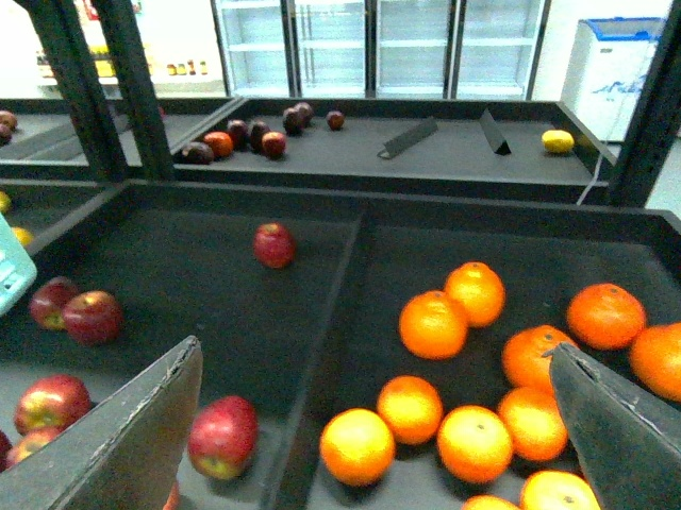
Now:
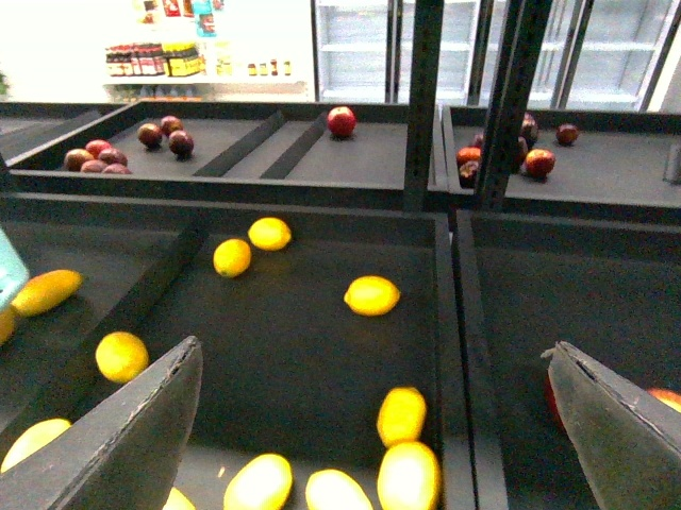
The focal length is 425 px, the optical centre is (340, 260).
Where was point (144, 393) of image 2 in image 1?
on the gripper
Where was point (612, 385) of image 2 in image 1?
on the gripper
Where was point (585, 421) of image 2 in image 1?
on the gripper
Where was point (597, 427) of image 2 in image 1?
on the gripper
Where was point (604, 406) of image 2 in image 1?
on the gripper
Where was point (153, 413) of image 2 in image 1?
on the gripper
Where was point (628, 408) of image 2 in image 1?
on the gripper
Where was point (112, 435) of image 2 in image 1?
on the gripper
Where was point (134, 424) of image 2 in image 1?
on the gripper
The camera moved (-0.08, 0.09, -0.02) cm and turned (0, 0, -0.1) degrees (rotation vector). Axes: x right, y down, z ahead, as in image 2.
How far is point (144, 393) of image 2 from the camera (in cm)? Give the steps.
Match in image 1: it moves with the camera, so can't triangulate
Depth by eye ≈ 7.7 cm
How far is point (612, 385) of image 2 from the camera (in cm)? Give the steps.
Match in image 1: it moves with the camera, so can't triangulate
Depth by eye ≈ 8.2 cm
